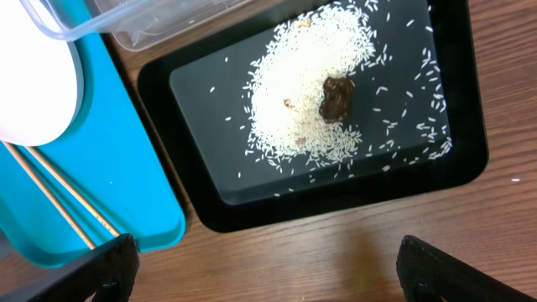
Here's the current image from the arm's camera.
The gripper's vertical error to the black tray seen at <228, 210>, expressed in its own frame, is 12.8 cm down.
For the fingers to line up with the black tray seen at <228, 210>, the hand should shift 4.6 cm to the left.
